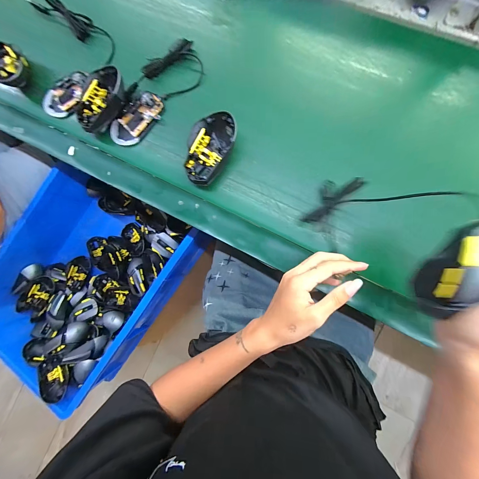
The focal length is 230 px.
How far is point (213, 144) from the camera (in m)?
0.372
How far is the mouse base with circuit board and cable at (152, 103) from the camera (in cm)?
42.1
